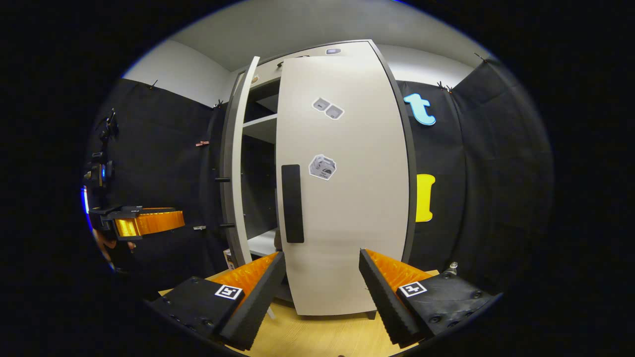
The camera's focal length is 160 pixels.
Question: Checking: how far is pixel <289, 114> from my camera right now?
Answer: Approx. 26.2 cm.

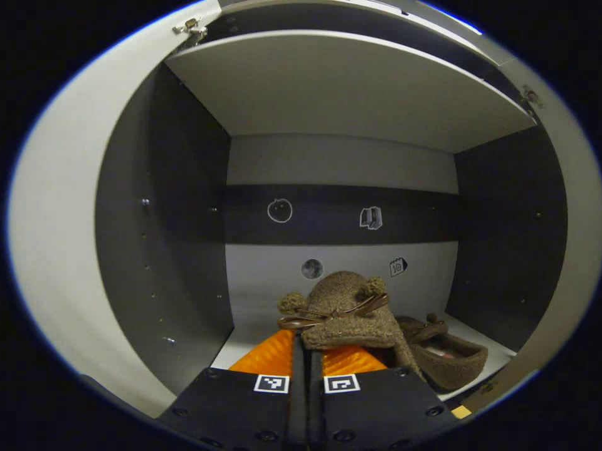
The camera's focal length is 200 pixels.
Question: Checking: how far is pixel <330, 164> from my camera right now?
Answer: Approx. 34.1 cm.

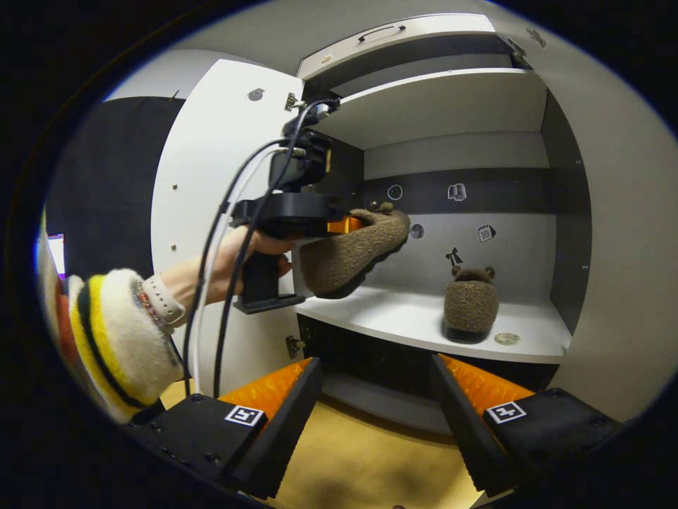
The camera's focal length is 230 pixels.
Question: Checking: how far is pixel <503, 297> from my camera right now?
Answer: Approx. 37.2 cm.

